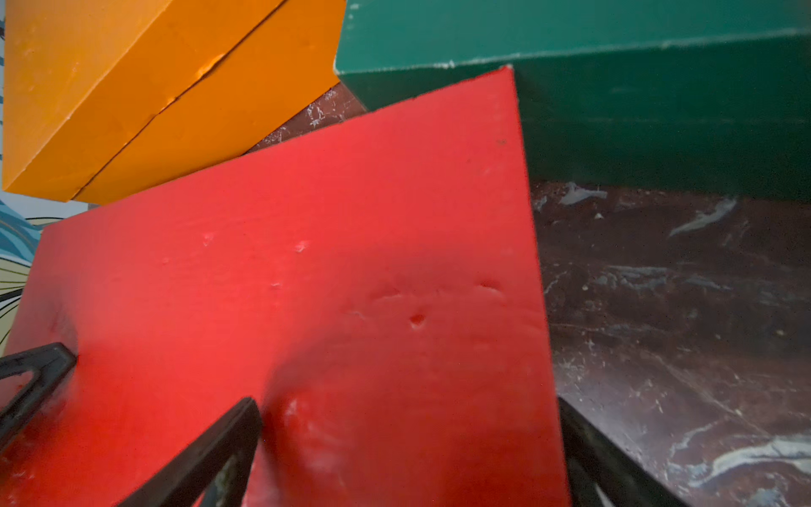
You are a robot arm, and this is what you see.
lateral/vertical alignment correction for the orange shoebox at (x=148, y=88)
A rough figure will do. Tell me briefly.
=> Roughly 19 cm to the left and 9 cm up.
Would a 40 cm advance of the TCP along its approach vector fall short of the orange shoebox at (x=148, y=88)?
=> No
